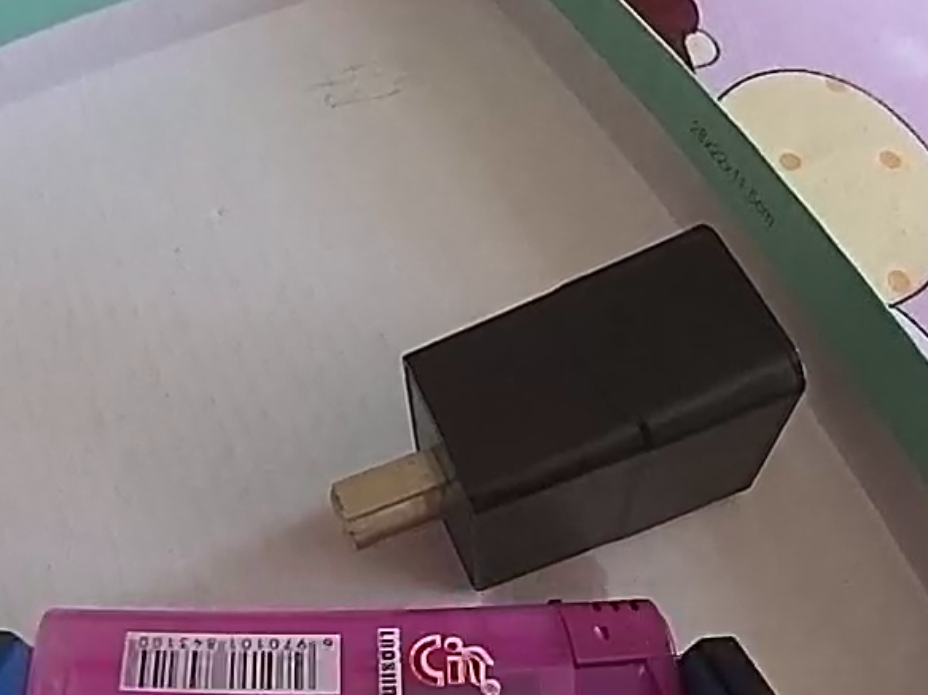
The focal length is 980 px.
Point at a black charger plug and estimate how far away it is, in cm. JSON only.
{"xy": [600, 427], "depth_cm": 12.7}
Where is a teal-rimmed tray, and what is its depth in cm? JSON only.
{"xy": [884, 372], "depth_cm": 14.7}
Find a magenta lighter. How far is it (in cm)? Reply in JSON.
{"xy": [354, 679], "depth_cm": 11.2}
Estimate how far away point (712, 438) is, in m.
0.134
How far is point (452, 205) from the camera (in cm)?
19.9
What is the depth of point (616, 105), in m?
0.201
